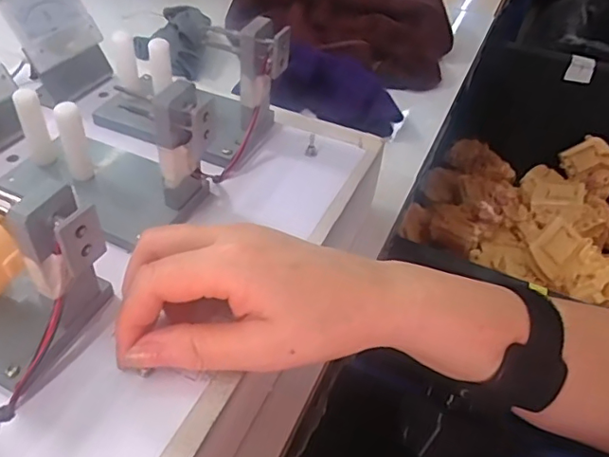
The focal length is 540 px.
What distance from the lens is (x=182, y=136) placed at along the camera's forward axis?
0.971 feet

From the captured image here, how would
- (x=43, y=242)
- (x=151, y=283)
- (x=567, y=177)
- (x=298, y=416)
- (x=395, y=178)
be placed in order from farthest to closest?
(x=567, y=177) → (x=395, y=178) → (x=298, y=416) → (x=151, y=283) → (x=43, y=242)

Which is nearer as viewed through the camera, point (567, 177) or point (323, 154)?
point (323, 154)

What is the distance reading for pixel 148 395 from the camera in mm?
245

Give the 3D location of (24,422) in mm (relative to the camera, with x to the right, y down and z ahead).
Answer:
(-126, 87, 228)

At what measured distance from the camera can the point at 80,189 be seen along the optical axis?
1.112 feet

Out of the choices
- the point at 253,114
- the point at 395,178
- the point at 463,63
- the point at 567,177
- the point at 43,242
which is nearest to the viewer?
the point at 43,242

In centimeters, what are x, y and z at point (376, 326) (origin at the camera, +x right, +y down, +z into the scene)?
(3.3, 4.6, 25.4)

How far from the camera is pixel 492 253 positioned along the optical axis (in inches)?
30.48

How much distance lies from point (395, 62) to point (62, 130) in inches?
16.00

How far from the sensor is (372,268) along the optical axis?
27.2 centimetres

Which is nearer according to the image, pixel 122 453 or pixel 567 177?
pixel 122 453

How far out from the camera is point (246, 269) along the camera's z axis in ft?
0.78

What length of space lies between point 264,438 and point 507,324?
14.7cm

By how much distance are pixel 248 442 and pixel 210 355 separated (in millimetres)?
92

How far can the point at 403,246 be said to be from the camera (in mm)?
529

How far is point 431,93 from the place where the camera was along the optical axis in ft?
2.00

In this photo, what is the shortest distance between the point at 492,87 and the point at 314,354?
79.8 centimetres

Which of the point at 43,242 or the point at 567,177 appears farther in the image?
the point at 567,177

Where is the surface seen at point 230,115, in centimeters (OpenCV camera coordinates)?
(-5.5, -8.3, 39.2)

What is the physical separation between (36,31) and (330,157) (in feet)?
0.79

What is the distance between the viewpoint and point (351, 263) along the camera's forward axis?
0.27 meters

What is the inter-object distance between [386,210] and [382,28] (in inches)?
10.32
